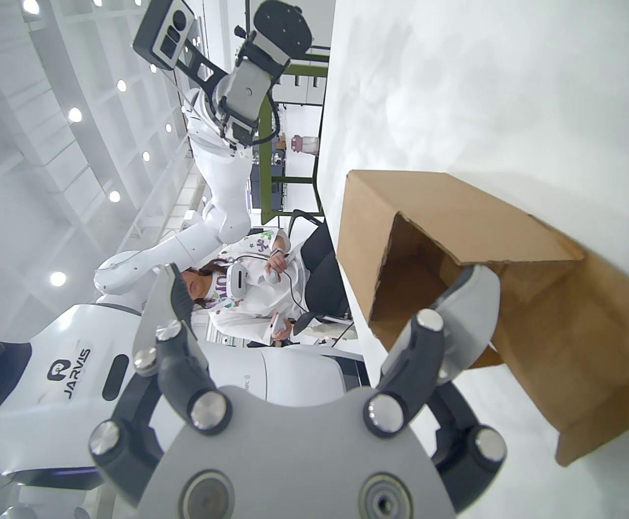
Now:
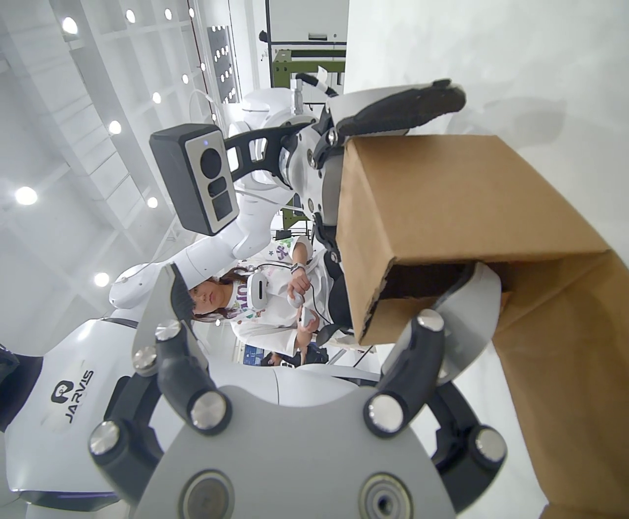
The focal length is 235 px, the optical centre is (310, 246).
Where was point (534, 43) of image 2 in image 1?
[466, 83]
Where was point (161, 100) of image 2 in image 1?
[126, 88]
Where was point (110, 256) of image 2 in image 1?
[67, 254]
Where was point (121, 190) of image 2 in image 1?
[79, 182]
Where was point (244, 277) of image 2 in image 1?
[224, 268]
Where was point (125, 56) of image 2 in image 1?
[89, 40]
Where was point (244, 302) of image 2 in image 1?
[223, 292]
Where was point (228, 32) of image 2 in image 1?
[201, 23]
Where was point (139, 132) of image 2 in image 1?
[101, 122]
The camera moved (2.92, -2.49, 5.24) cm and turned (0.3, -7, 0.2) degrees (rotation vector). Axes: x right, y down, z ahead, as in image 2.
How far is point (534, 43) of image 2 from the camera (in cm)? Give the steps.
Match in image 1: (466, 83)
Lens distortion: too large to triangulate
Estimated depth ≈ 9.1 cm
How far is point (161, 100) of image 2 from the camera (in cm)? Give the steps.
Match in image 1: (126, 88)
Lens distortion: too large to triangulate
Estimated depth ≈ 498.6 cm
